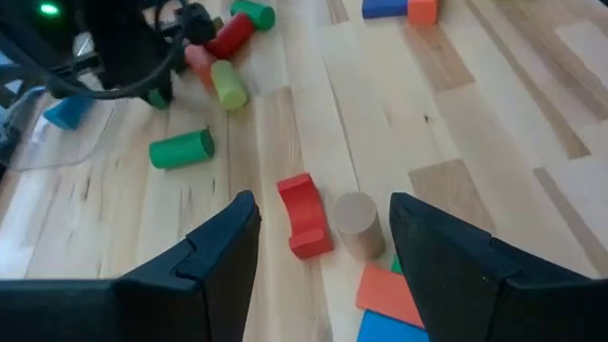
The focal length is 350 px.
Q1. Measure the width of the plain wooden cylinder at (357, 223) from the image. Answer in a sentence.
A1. The width across the plain wooden cylinder at (357, 223) works out to 2.7 cm.

